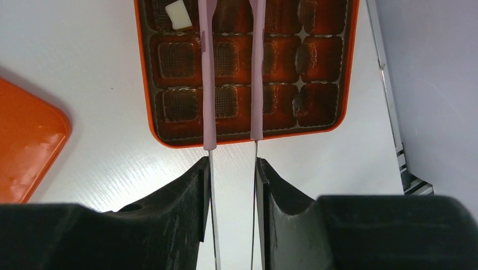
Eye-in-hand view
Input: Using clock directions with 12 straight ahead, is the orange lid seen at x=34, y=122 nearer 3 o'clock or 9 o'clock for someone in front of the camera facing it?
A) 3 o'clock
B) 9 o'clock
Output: A)
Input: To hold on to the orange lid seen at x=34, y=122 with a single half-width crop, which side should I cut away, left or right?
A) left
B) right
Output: B)
